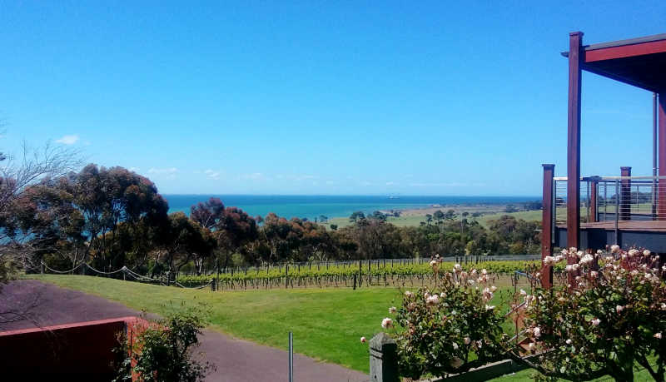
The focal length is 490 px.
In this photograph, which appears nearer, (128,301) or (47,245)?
(47,245)

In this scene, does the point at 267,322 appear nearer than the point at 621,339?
No

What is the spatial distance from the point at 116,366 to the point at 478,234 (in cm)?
4560

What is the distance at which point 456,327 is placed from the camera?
4141 mm

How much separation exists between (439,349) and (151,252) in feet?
109

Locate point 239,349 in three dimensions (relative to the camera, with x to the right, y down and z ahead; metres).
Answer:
(-2.13, 3.59, 11.12)

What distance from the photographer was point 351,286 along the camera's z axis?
882 inches

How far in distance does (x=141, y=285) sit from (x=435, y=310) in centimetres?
1905

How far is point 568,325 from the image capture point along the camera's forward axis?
152 inches

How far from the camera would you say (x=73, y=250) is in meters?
27.6

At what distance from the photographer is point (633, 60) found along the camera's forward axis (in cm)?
889

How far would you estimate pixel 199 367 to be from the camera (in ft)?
22.8

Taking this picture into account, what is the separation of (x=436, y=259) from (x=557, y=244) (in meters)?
5.61

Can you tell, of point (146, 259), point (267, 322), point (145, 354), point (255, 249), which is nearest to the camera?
point (145, 354)

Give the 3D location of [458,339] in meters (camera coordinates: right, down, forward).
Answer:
(1.05, 1.24, 4.11)

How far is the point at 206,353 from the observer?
1070 centimetres

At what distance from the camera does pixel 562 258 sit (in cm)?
412

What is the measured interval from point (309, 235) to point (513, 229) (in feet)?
78.4

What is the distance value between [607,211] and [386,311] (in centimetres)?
576

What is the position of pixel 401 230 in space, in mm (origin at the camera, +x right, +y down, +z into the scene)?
(7003, 3989, 49938)

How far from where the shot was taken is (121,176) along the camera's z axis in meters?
27.3

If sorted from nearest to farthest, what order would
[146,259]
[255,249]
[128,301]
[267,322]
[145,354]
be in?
[145,354]
[267,322]
[128,301]
[146,259]
[255,249]

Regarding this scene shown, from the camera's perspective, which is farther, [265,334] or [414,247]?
[414,247]
